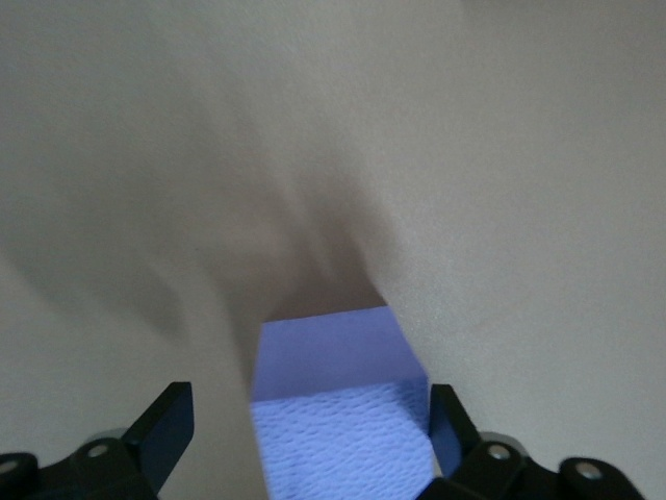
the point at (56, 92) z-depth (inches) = 5.9
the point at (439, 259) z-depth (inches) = 7.2
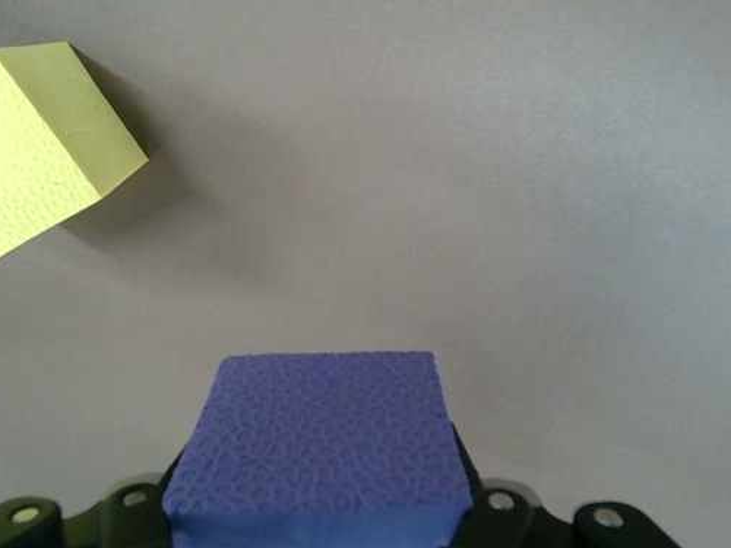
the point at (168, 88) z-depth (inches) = 9.9
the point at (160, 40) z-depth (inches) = 9.5
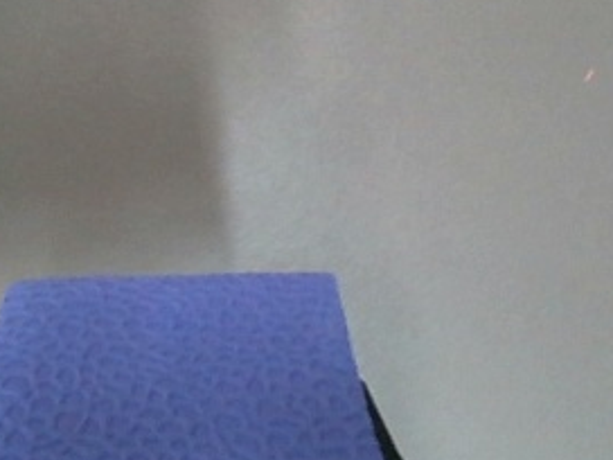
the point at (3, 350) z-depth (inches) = 5.3
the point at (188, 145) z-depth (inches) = 8.8
